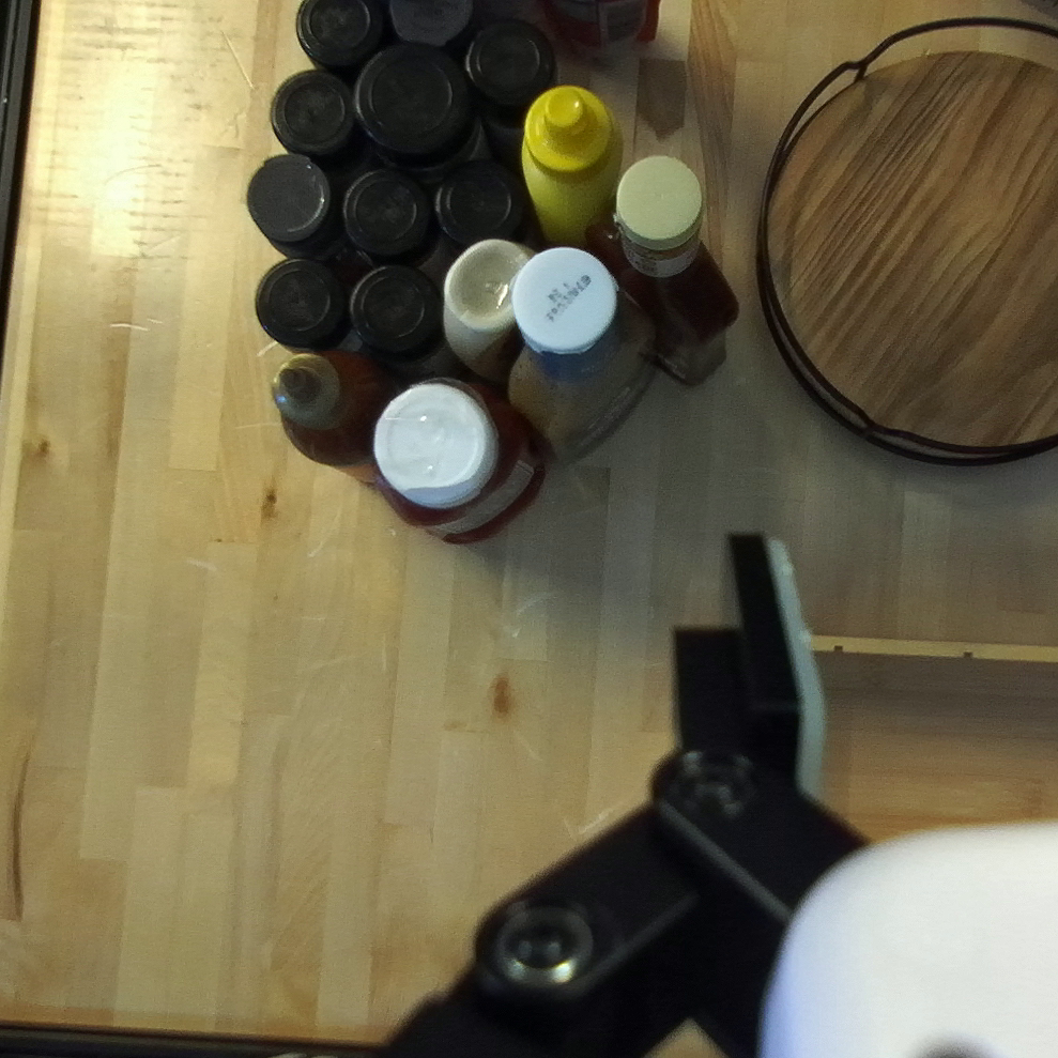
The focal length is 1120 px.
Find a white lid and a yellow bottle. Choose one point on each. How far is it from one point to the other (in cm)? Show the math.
White lid: at (433, 434), depth ~ 49.3 cm
Yellow bottle: at (569, 126), depth ~ 50.0 cm
Offset across the image ~ 15.0 cm
Depth offset = 50.0 - 49.3 = 0.7 cm
Straight-line distance = sqrt(offset across the image**2 + depth offset**2) = sqrt(15.0**2 + 0.7**2) = 15.0 cm
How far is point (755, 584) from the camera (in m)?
0.15
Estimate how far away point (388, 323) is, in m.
0.54
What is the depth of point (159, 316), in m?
0.65
